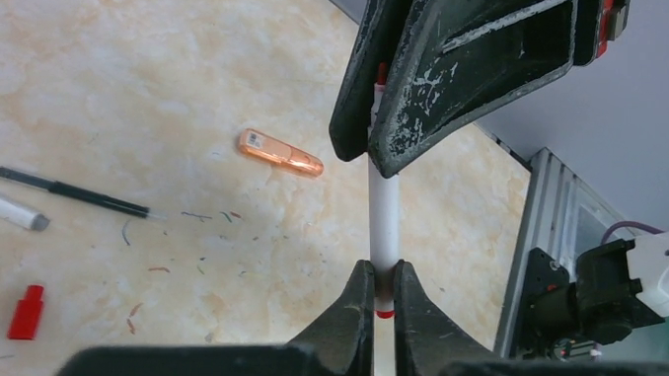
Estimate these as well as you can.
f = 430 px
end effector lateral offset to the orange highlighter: 0.122m left
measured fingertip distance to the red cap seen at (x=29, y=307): 0.259m
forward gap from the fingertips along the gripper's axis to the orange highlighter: 0.234m
